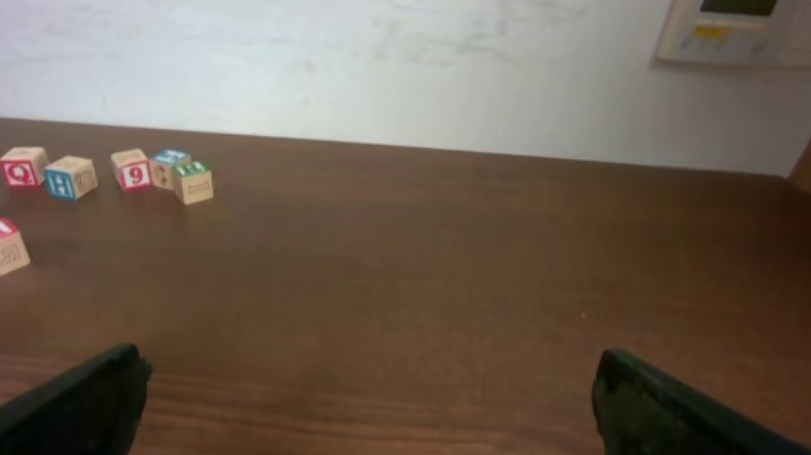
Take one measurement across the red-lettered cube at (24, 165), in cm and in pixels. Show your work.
Physical size ≈ 4.0 cm
Endpoints: (24, 148), (24, 187)
Size in pixels = 187 - 148 = 39 px
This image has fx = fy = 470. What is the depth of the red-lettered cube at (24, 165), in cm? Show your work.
Depth = focal length · physical size / size in pixels = 470 · 4.0 / 39 = 48.2 cm
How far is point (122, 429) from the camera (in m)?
0.087
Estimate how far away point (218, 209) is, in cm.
46.5
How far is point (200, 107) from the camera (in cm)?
61.3
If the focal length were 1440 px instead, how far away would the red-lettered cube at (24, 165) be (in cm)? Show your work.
Depth = focal length · physical size / size in pixels = 1440 · 4.0 / 39 = 147.7 cm
